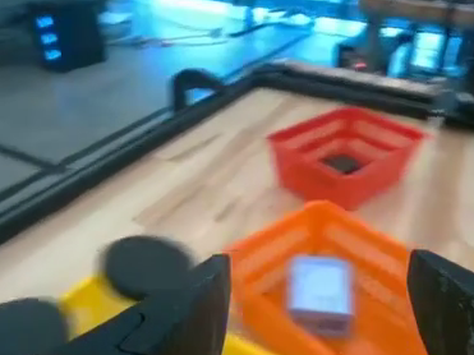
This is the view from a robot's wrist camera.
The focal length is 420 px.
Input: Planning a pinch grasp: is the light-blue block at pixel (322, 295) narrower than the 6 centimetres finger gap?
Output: Yes.
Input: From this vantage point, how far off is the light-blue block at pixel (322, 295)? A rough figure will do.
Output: About 29 centimetres from the camera.
